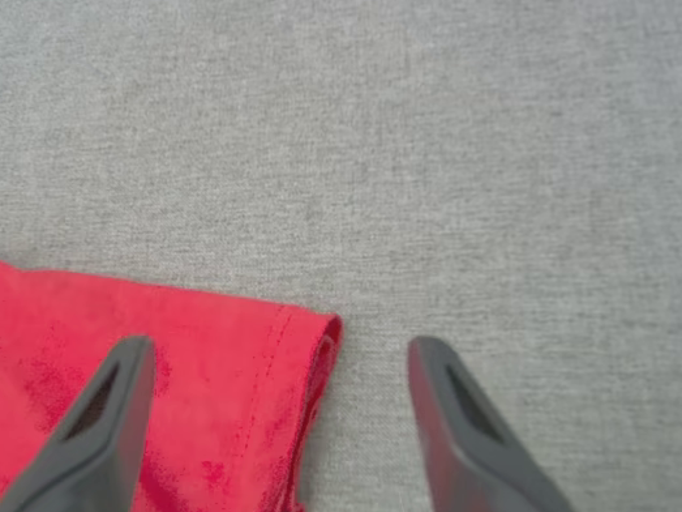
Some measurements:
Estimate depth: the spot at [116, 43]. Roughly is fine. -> Maybe 27 cm.
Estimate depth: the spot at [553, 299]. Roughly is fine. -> Maybe 19 cm.
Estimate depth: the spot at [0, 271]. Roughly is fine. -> Maybe 21 cm.
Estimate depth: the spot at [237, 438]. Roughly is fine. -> Maybe 17 cm.
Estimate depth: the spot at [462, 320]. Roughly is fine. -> Maybe 19 cm.
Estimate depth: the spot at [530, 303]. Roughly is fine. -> Maybe 19 cm.
